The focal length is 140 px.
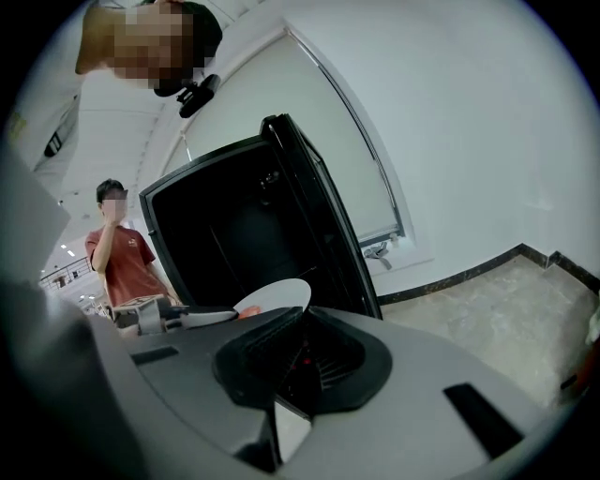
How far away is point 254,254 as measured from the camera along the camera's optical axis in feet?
1.88

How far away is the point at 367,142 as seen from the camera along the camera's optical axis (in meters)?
0.79

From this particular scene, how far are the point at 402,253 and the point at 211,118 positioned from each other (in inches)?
84.56

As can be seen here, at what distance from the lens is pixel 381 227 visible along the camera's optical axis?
3.089 ft

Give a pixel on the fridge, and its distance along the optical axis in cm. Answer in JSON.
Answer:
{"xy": [226, 235], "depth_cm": 54.2}

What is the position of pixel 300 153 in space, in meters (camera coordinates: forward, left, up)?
(0.260, 0.003, 0.172)

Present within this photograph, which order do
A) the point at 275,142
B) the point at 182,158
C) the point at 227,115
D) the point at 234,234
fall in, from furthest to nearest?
the point at 182,158 > the point at 227,115 > the point at 234,234 > the point at 275,142

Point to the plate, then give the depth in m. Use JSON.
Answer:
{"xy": [277, 299], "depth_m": 0.208}

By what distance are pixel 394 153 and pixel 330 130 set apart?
1.590 ft

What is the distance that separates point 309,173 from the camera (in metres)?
0.27

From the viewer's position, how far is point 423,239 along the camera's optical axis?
2.192 ft

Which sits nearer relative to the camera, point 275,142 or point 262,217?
point 275,142

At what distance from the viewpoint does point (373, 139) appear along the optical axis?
71.7cm

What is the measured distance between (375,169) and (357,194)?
0.697ft

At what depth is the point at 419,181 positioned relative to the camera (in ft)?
1.96

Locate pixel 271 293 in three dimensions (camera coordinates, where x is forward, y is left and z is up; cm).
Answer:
(22.3, 5.1, -9.1)

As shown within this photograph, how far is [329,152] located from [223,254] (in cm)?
91.8

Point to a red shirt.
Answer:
(117, 263)

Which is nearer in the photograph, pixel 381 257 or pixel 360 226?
pixel 381 257

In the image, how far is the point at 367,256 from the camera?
2.805 feet
